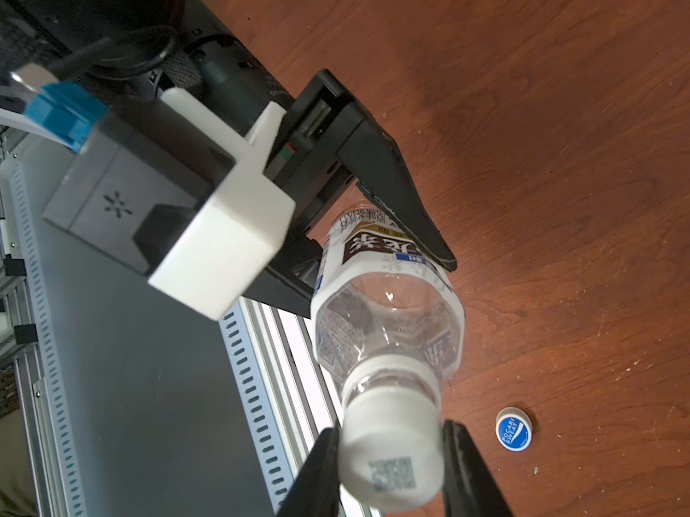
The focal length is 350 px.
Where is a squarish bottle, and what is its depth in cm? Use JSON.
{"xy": [365, 279], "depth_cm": 14.3}
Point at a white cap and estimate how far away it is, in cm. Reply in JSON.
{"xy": [392, 432], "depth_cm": 9.2}
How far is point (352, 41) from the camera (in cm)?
43.7
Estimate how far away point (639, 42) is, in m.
0.329
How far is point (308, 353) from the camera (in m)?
0.419
